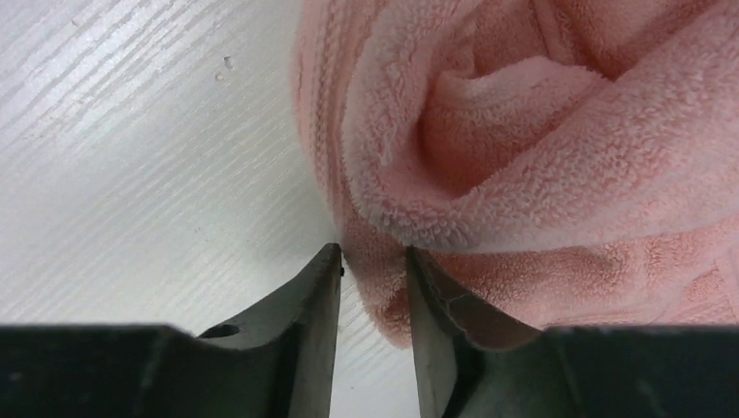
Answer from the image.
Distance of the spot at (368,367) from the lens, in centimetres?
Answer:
17.5 centimetres.
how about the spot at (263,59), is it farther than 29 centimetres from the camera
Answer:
No.
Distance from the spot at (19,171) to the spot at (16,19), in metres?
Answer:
Around 0.043 metres.
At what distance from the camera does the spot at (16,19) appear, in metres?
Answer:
0.114 metres.
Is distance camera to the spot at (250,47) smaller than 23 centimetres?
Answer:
Yes.
